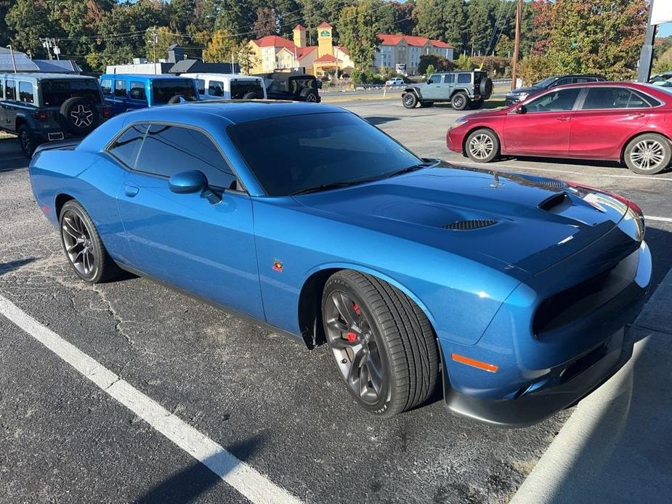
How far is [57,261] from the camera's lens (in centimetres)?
514

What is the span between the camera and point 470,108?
25.2m

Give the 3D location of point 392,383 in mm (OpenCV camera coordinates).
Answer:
(259, 604, 2428)

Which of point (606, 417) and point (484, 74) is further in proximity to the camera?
point (484, 74)

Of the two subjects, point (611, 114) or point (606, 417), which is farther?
point (611, 114)

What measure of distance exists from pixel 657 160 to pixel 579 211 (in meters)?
6.62

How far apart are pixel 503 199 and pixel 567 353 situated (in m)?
1.00

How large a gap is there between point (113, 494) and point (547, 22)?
1144 inches

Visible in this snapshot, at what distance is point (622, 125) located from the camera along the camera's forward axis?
8227 mm

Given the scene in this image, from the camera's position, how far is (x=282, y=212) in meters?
2.82

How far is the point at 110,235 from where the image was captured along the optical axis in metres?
4.02

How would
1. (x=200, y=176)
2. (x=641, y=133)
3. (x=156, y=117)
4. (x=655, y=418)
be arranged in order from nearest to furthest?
(x=655, y=418), (x=200, y=176), (x=156, y=117), (x=641, y=133)

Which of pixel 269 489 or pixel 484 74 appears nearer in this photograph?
pixel 269 489

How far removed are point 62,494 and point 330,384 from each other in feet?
4.51

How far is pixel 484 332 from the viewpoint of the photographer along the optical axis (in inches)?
82.7

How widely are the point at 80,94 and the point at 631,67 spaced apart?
25219mm

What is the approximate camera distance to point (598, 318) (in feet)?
7.54

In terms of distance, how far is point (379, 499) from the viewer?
2150mm

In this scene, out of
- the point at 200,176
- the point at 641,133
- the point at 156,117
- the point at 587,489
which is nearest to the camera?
the point at 587,489

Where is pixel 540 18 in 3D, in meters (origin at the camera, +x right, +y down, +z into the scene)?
(9.70, -11.06, 25.11)

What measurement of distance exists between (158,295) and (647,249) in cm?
345

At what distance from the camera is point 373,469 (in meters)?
2.31

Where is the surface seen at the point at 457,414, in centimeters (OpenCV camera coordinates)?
(52, 70, 229)
